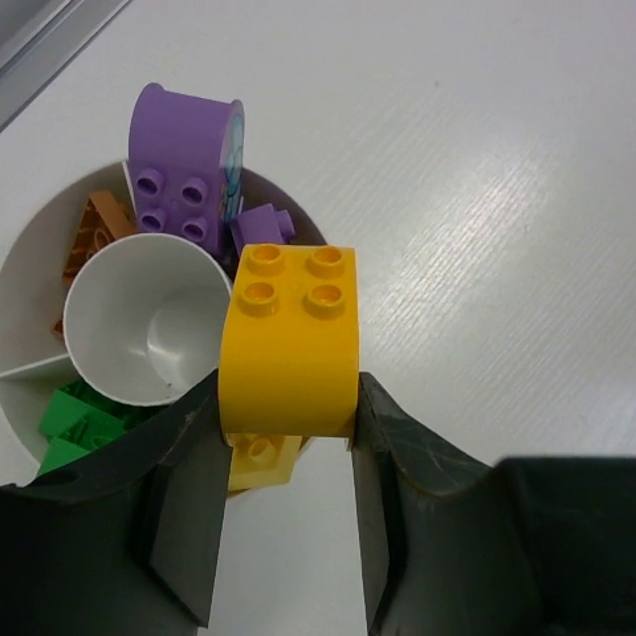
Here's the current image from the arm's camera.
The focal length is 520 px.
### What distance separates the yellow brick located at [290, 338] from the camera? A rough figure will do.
12 centimeters

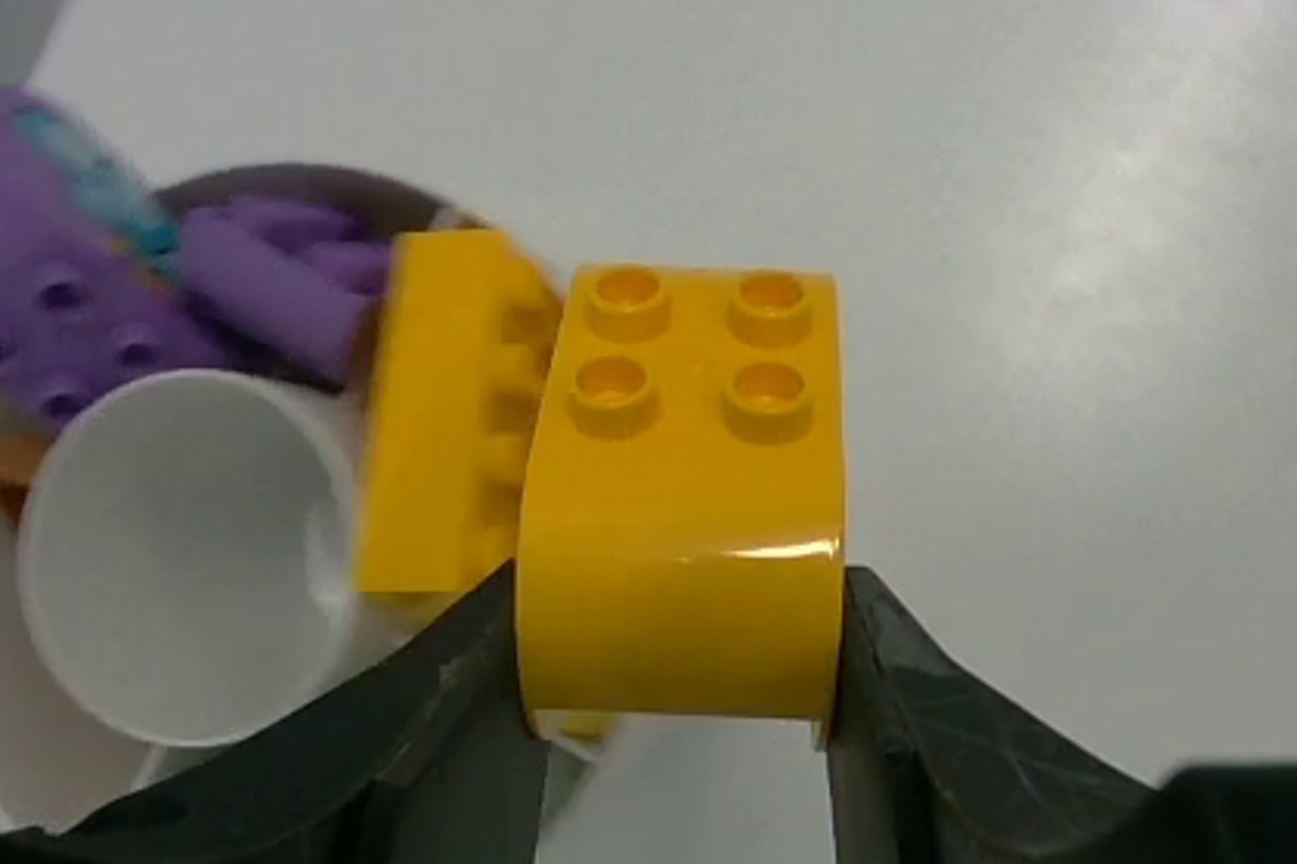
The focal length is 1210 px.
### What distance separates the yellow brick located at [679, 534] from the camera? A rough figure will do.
12 centimeters

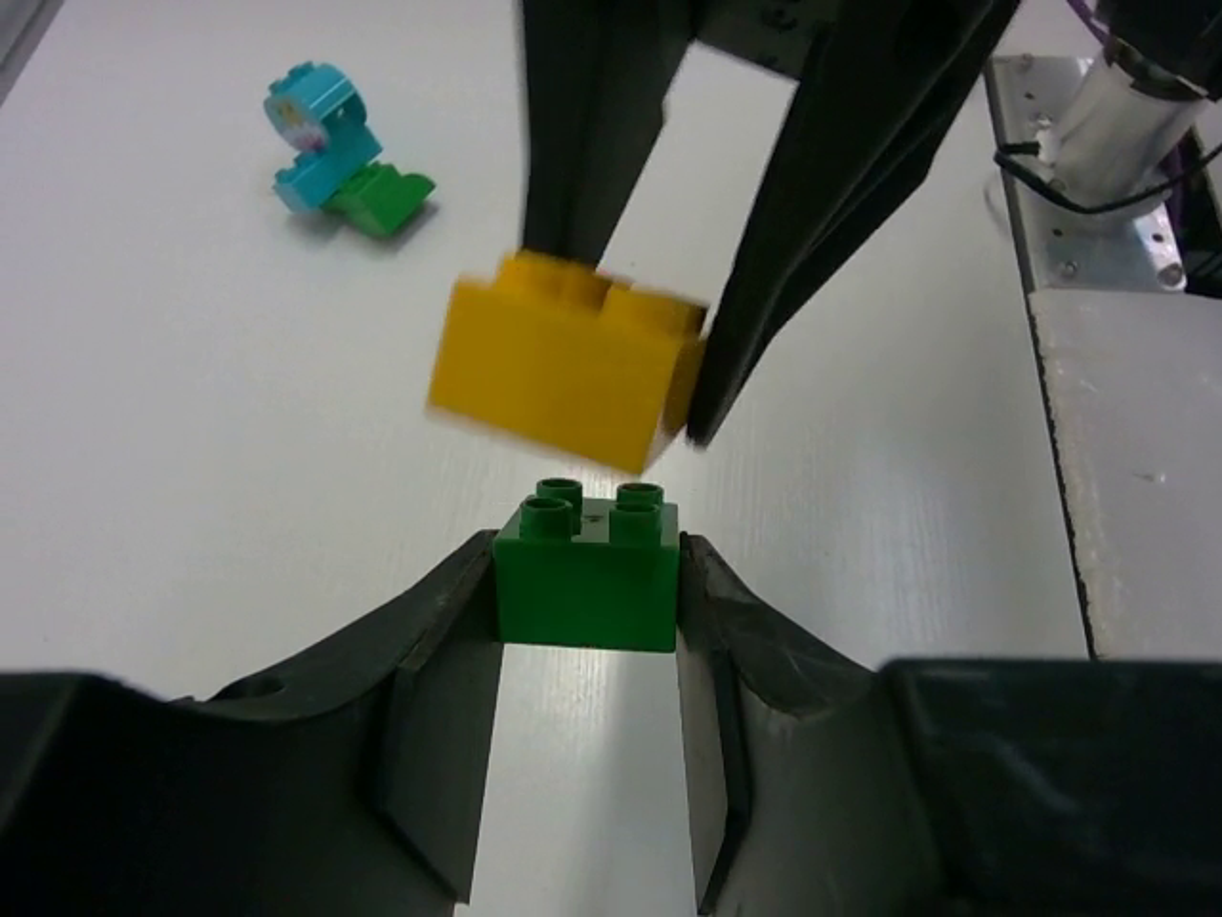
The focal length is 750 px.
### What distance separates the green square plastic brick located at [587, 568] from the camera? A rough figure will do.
13 centimeters

